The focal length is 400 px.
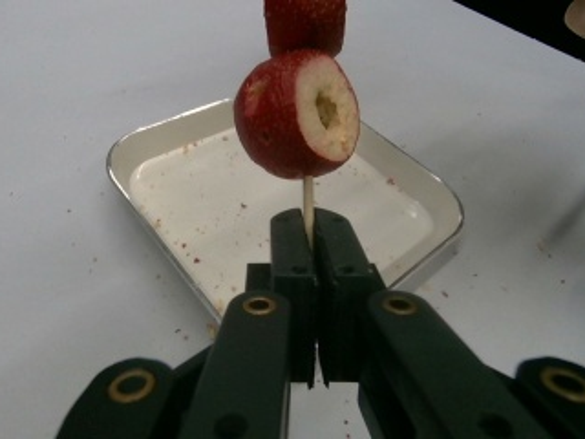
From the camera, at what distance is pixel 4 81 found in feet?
0.816

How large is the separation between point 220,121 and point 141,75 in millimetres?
85

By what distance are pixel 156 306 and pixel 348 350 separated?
0.385 feet

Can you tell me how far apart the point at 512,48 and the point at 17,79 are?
0.461 m

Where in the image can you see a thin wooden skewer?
(308,196)

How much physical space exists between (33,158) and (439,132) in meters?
0.268

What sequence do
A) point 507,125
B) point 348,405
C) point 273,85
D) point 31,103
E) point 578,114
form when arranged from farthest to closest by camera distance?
1. point 578,114
2. point 507,125
3. point 31,103
4. point 348,405
5. point 273,85

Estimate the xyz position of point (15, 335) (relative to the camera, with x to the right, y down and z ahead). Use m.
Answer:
(-0.110, 0.046, 0.148)

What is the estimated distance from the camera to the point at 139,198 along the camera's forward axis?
20.2 cm

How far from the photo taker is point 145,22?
33.2 centimetres

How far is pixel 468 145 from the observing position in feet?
0.961

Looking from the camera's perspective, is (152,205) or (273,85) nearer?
(273,85)

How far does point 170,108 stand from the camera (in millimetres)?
259

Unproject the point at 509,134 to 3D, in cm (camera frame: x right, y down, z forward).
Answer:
(16.4, -6.5, 31.2)

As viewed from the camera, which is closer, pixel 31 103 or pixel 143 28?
pixel 31 103

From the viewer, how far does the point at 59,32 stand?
0.299m

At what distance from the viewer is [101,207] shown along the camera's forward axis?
0.196 metres

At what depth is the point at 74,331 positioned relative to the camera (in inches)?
6.05
